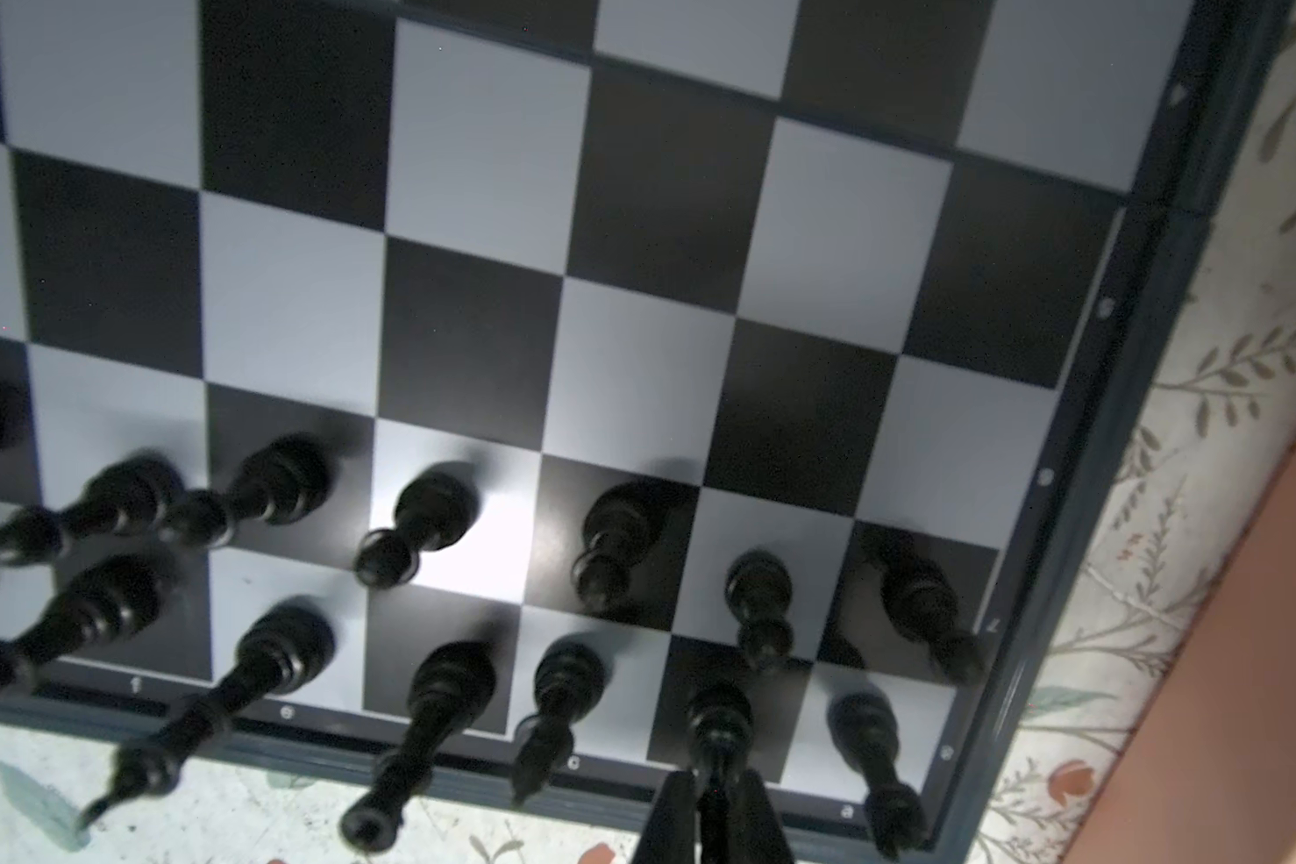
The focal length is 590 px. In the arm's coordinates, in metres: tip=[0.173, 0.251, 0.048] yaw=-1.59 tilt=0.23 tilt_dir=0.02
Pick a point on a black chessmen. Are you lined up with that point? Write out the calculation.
Black chessmen: at (456, 681)
Spot straight below the gripper: (710, 775)
Offset right in the picture ~ -0.044 m
Offset up in the picture ~ 0.013 m
Picture right, in the arm's axes = (cos(yaw), sin(yaw)) = (cos(-1.59), sin(-1.59)) = (-0.019, -1.000)
Picture up, in the arm's axes = (-sin(yaw), cos(yaw)) = (1.000, -0.019)
Move = offset right * picture right + offset up * picture up = -0.044 * (-0.019, -1.000) + 0.013 * (1.000, -0.019) = (0.014, 0.044) m
Target = tip + move = (0.173, 0.251) + (0.014, 0.044) = (0.187, 0.295) m
Length of the move = sqrt(0.014**2 + 0.044**2) = 0.046 m
Lined up (within 0.02 m)? 0.046 >= 0.02, so no
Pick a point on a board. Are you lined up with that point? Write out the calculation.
Board: at (719, 231)
Spot straight below the gripper: (710, 775)
Offset right in the picture ~ 0.001 m
Offset up in the picture ~ 0.083 m
Picture right, in the arm's axes = (cos(yaw), sin(yaw)) = (cos(-1.59), sin(-1.59)) = (-0.019, -1.000)
Picture up, in the arm's axes = (-sin(yaw), cos(yaw)) = (1.000, -0.019)
Move = offset right * picture right + offset up * picture up = 0.001 * (-0.019, -1.000) + 0.083 * (1.000, -0.019) = (0.083, -0.003) m
Target = tip + move = (0.173, 0.251) + (0.083, -0.003) = (0.256, 0.248) m
Length of the move = sqrt(0.083**2 + (-0.003)**2) = 0.083 m
Lined up (within 0.02 m)? 0.083 >= 0.02, so no
